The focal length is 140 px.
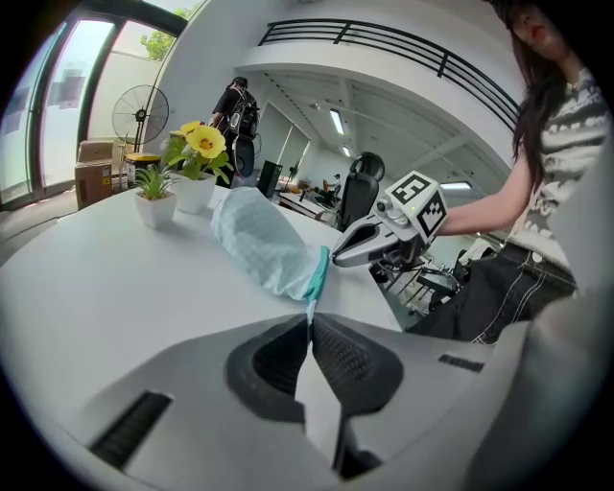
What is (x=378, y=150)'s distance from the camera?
3.732 metres

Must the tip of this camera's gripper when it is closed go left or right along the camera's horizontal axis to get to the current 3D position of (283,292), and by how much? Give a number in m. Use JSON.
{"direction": "left", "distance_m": 0.037}

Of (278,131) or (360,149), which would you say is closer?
(278,131)

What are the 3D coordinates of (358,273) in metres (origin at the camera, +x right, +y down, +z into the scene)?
(0.107, 0.064, 0.292)

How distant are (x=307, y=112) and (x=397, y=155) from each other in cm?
291.0

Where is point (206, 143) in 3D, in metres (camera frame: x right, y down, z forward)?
(-0.157, -0.157, 0.171)

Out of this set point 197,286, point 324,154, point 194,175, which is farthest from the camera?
point 324,154

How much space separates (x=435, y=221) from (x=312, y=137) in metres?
5.833

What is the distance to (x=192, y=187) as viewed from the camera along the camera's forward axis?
7.52 inches

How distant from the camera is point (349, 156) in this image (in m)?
4.516

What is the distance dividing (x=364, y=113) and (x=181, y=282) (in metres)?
3.759

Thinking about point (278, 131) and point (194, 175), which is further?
point (278, 131)

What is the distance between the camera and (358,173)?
2.673 feet

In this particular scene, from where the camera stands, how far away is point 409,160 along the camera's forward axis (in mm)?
3208

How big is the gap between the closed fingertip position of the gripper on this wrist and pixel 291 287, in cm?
6.8

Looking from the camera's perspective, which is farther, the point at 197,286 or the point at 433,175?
the point at 433,175

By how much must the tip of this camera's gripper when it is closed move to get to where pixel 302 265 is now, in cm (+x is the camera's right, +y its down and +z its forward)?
(-1.5, -2.2, 9.4)

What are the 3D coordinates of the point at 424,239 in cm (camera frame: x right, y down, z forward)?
(16.8, -0.6, 17.5)

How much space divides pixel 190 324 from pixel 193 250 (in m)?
0.105

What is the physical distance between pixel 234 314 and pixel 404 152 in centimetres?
457.6

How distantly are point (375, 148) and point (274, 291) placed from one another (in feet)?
16.705

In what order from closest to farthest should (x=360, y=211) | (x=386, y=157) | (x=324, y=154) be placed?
(x=360, y=211), (x=386, y=157), (x=324, y=154)

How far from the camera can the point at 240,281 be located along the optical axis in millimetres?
163

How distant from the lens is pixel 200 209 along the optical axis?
0.240 metres

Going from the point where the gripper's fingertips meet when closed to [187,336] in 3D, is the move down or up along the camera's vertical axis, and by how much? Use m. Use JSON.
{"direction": "down", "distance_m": 0.025}

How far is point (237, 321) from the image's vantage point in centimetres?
12.2

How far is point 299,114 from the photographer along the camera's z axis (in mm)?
3602
